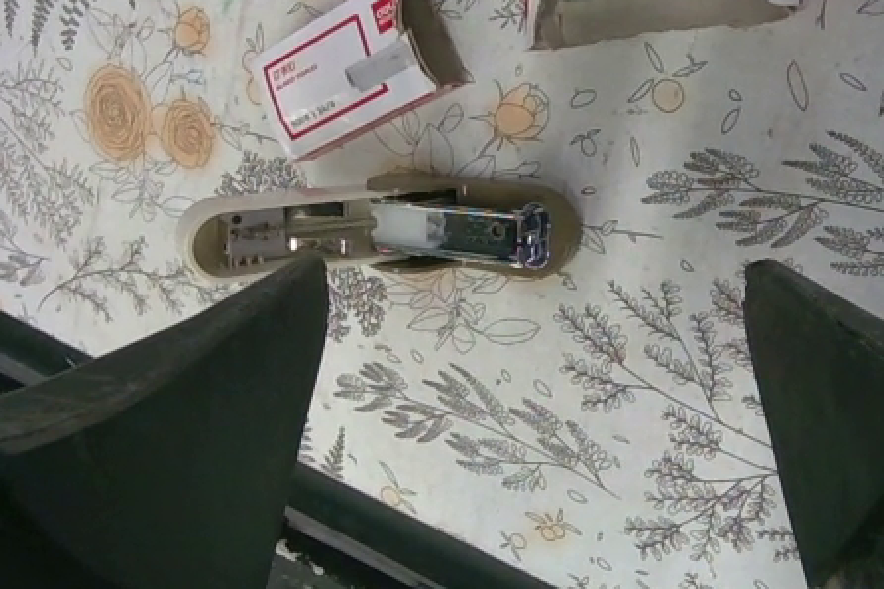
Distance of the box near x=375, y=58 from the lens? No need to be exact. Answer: I'd say 24 centimeters.
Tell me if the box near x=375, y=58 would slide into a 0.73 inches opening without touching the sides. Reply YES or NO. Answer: NO
